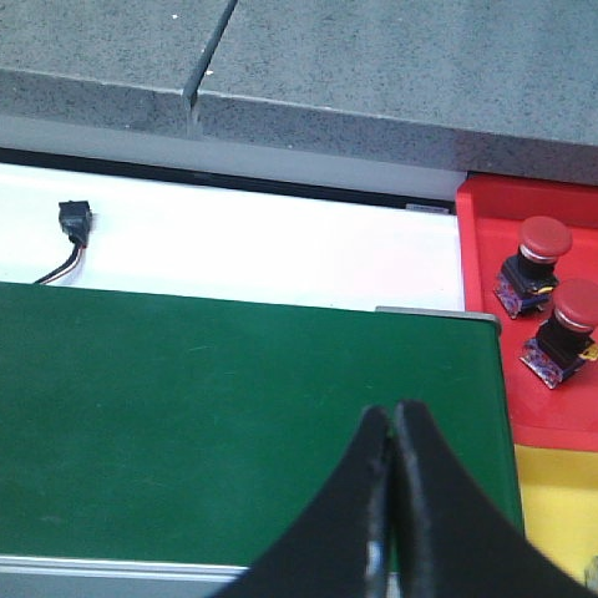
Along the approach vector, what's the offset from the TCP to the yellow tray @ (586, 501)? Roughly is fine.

21 centimetres

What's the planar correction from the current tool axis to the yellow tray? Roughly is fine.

right 12 centimetres / down 19 centimetres

